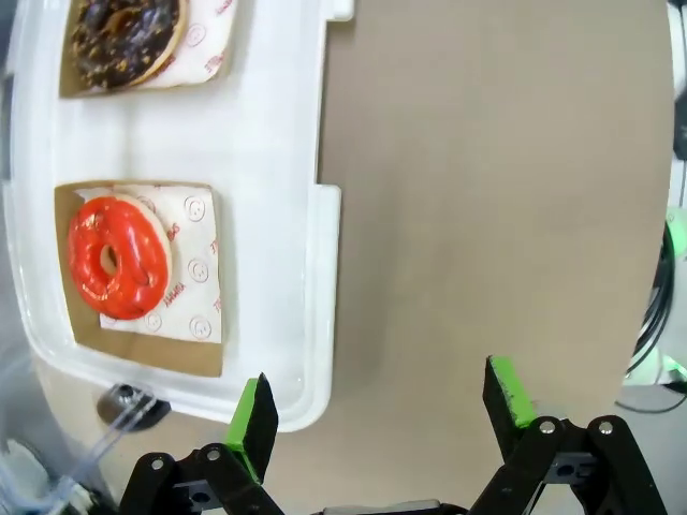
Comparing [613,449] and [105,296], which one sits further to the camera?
[105,296]

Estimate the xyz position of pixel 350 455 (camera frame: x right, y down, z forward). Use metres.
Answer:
(0.007, 0.163, 0.301)

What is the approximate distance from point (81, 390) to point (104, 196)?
0.742 feet

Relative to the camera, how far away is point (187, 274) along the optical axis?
0.27 metres

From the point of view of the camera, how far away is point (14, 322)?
0.30 meters

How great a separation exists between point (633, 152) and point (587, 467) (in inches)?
9.06

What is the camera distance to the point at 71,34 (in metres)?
0.20

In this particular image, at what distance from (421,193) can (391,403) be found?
0.16m

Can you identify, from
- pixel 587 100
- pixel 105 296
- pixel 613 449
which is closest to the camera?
pixel 613 449

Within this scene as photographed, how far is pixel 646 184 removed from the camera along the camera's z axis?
214mm

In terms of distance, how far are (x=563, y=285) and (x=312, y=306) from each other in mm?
173

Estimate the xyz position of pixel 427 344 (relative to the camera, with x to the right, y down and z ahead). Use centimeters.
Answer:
(6.0, 5.8, 26.5)

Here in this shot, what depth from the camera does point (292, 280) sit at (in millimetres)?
257

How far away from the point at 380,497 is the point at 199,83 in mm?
368

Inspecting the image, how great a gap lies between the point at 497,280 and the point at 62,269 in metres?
0.32

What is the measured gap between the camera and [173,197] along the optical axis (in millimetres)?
249

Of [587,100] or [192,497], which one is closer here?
[192,497]

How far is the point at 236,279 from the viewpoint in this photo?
260 mm

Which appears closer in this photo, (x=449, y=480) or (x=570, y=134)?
(x=570, y=134)

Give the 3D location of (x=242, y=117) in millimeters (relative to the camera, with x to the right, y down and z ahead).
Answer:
(-64, -92, 231)

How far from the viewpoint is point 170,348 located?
27.2cm

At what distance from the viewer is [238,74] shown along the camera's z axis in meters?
0.22

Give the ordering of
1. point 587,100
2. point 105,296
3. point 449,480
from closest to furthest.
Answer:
1. point 587,100
2. point 105,296
3. point 449,480
